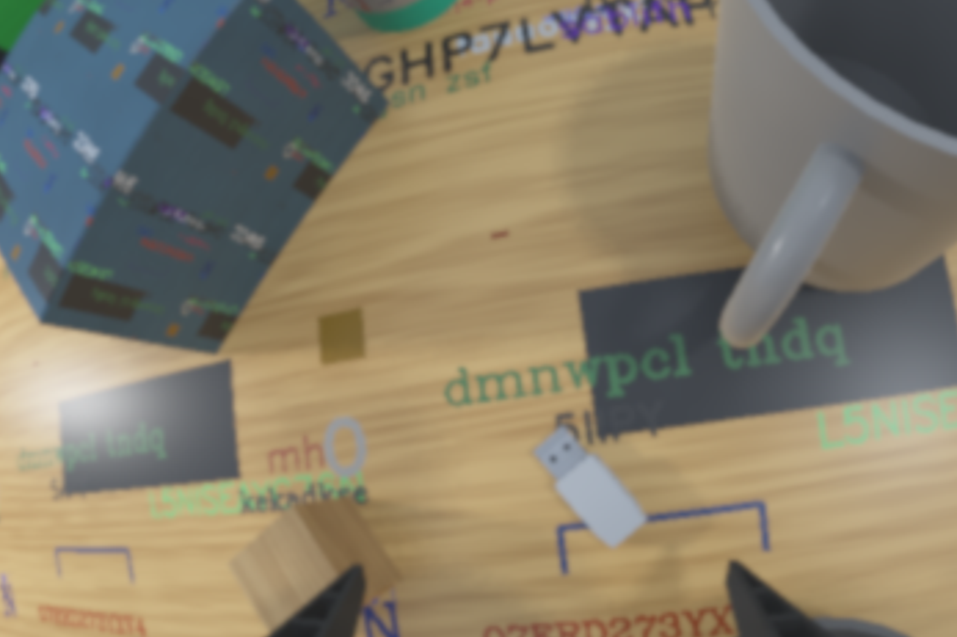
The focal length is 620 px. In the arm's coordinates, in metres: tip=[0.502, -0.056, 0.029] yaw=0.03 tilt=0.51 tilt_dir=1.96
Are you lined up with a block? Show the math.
Block: at (310, 558)
Spot straight below the gripper: (571, 548)
Gap right in the image ≈ -0.070 m
Gap up in the image ≈ -0.001 m
Image right, in the arm's axes = (cos(yaw), sin(yaw)) = (cos(0.03), sin(0.03)) = (1.000, 0.030)
Image up, in the arm's axes = (-sin(yaw), cos(yaw)) = (-0.030, 1.000)
Move = gap right × image right + gap up × image up = -0.070 × (1.000, 0.030) + (-0.001) × (-0.030, 1.000) = (-0.070, -0.003) m
Target = tip + move = (0.502, -0.056) + (-0.070, -0.003) = (0.432, -0.059) m
Length of the move = √((-0.070)² + (-0.003)²) = 0.070 m
Lined up (within 0.02 m)? 0.070 ≥ 0.02, so no
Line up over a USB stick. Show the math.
USB stick: at (591, 486)
Spot straight below the gripper: (571, 548)
Gap right in the image ≈ 0.008 m
Gap up in the image ≈ 0.020 m
Image right, in the arm's axes = (cos(yaw), sin(yaw)) = (cos(0.03), sin(0.03)) = (1.000, 0.030)
Image up, in the arm's axes = (-sin(yaw), cos(yaw)) = (-0.030, 1.000)
Move = gap right × image right + gap up × image up = 0.008 × (1.000, 0.030) + 0.020 × (-0.030, 1.000) = (0.007, 0.020) m
Target = tip + move = (0.502, -0.056) + (0.007, 0.020) = (0.509, -0.036) m
Length of the move = √(0.007² + 0.020²) = 0.021 m
Lined up before the move (within 0.02 m)? 0.021 ≥ 0.02, so no
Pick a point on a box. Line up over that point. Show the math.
Box: at (158, 139)
Spot straight below the gripper: (571, 548)
Gap right in the image ≈ -0.097 m
Gap up in the image ≈ 0.114 m
Image right, in the arm's axes = (cos(yaw), sin(yaw)) = (cos(0.03), sin(0.03)) = (1.000, 0.030)
Image up, in the arm's axes = (-sin(yaw), cos(yaw)) = (-0.030, 1.000)
Move = gap right × image right + gap up × image up = -0.097 × (1.000, 0.030) + 0.114 × (-0.030, 1.000) = (-0.100, 0.111) m
Target = tip + move = (0.502, -0.056) + (-0.100, 0.111) = (0.402, 0.055) m
Length of the move = √((-0.100)² + 0.111²) = 0.149 m
Lined up before the move (within 0.02 m)? 0.149 ≥ 0.02, so no
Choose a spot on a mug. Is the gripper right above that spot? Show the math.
Mug: at (914, 34)
Spot straight below the gripper: (571, 548)
Gap right in the image ≈ 0.114 m
Gap up in the image ≈ 0.151 m
Image right, in the arm's axes = (cos(yaw), sin(yaw)) = (cos(0.03), sin(0.03)) = (1.000, 0.030)
Image up, in the arm's axes = (-sin(yaw), cos(yaw)) = (-0.030, 1.000)
Move = gap right × image right + gap up × image up = 0.114 × (1.000, 0.030) + 0.151 × (-0.030, 1.000) = (0.109, 0.154) m
Target = tip + move = (0.502, -0.056) + (0.109, 0.154) = (0.611, 0.098) m
Length of the move = √(0.109² + 0.154²) = 0.189 m
Lined up (within 0.02 m)? 0.189 ≥ 0.02, so no
